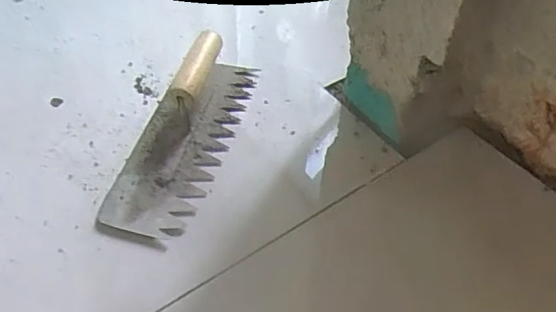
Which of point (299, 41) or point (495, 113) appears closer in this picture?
point (495, 113)

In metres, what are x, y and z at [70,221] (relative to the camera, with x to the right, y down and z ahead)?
(-0.210, 0.067, 0.534)

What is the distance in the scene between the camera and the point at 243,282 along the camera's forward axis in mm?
514

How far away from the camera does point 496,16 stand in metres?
0.531

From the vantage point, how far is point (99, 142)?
60.8 centimetres

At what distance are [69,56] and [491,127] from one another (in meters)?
0.558

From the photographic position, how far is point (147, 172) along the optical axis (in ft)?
1.881

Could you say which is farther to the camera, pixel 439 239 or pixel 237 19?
pixel 237 19

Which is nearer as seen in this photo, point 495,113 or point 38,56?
point 495,113

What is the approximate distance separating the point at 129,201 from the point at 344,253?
0.233 metres

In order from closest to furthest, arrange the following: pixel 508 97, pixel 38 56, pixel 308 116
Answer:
pixel 508 97
pixel 308 116
pixel 38 56

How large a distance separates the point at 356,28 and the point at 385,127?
0.122 meters

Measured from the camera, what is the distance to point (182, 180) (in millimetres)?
571

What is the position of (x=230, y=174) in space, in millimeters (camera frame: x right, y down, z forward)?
(-52, 20, 584)

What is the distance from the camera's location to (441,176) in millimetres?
602

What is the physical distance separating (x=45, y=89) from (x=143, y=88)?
12.8 centimetres

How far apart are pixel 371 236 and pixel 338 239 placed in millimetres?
39

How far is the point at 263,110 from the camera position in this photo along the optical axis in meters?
0.649

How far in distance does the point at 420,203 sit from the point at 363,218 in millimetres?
73

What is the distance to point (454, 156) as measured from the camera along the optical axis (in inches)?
23.84

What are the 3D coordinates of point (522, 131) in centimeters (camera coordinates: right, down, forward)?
(27.7, -2.7, 59.6)

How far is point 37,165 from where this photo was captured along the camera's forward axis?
0.583m

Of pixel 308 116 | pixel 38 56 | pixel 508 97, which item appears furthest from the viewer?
pixel 38 56
